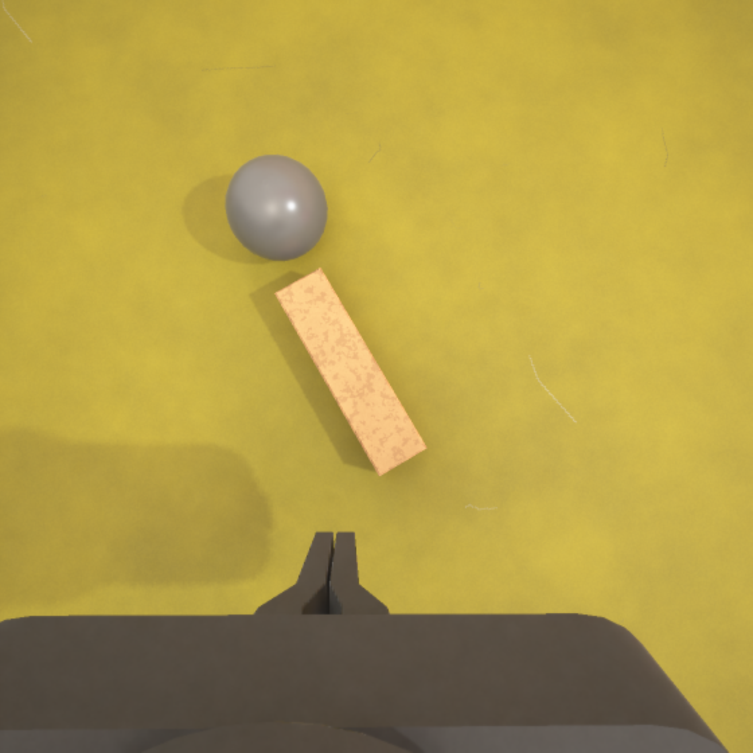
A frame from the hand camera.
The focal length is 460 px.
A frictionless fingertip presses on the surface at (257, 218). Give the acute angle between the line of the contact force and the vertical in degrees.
38°.
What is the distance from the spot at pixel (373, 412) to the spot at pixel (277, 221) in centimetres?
7.8 cm.
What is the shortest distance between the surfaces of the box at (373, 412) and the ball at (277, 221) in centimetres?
0.8 cm.
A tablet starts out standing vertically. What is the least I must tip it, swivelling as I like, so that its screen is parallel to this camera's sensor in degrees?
82°.
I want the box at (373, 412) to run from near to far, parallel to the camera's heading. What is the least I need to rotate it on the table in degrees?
26°.
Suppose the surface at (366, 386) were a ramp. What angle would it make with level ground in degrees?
0°.
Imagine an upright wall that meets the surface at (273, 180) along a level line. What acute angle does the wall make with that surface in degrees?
81°.
